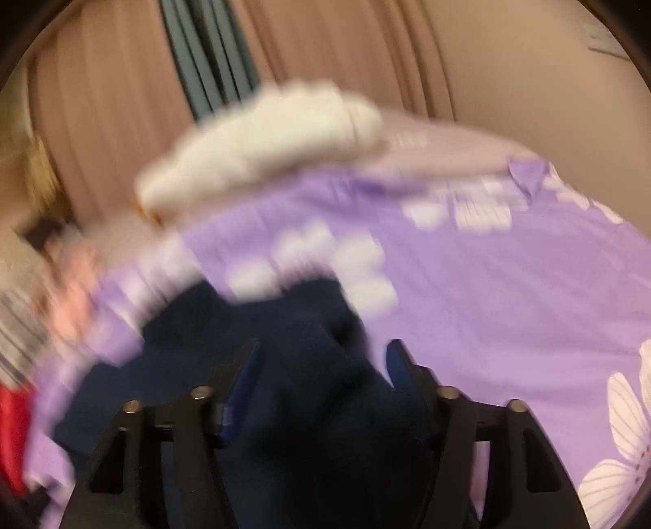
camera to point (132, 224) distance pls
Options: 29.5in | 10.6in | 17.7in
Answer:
29.5in
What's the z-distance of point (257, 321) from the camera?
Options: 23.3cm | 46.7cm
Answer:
23.3cm
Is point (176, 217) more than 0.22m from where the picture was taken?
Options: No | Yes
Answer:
Yes
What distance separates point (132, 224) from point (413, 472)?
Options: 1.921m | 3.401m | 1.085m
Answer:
1.085m
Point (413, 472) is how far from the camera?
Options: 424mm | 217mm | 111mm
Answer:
111mm
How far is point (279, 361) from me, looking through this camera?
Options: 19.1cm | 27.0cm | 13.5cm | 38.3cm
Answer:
19.1cm
